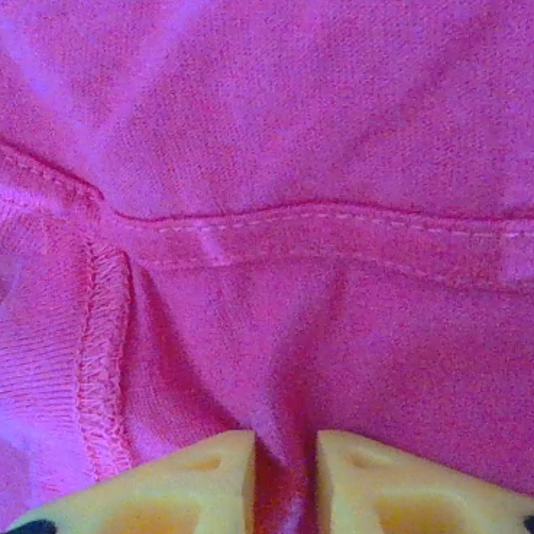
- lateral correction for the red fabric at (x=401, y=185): Right
